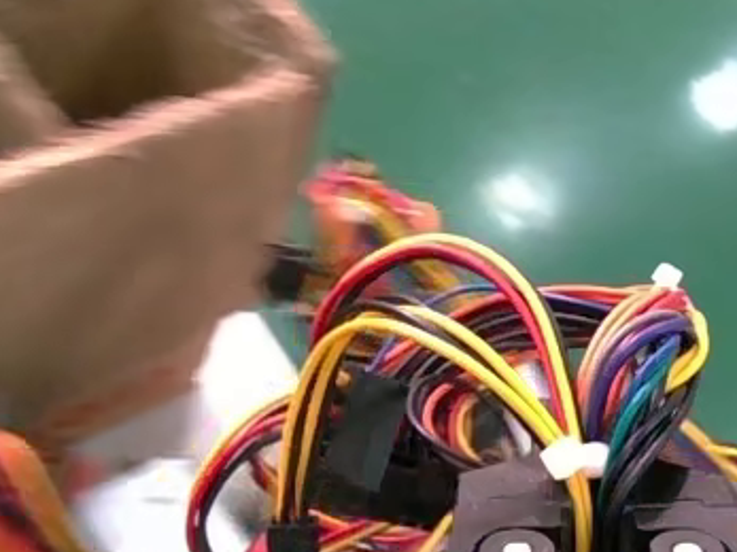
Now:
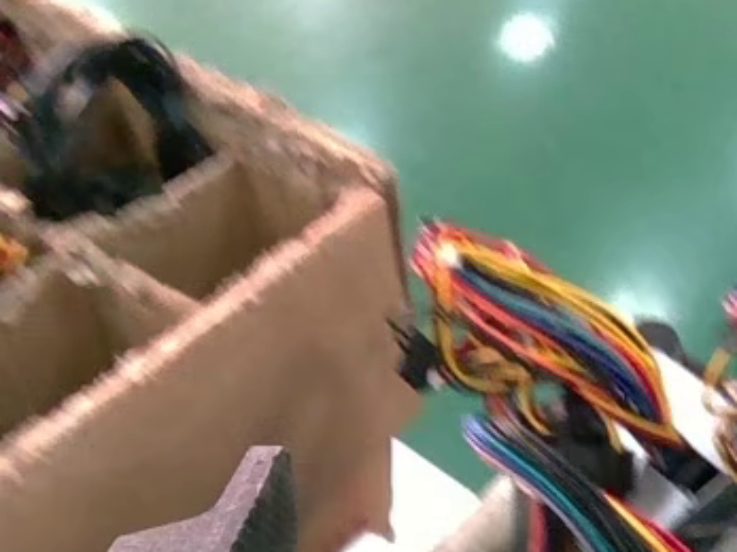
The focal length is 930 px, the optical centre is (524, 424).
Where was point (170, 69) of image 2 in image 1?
out of view
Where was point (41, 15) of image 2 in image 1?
out of view
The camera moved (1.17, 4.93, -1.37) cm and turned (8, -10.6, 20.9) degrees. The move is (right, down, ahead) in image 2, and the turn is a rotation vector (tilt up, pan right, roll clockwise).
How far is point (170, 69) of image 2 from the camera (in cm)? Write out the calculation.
Same point in image 1: out of view, so can't triangulate
Estimated depth ≈ 42.1 cm
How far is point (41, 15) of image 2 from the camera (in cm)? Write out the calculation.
Same point in image 1: out of view, so can't triangulate
Estimated depth ≈ 45.6 cm
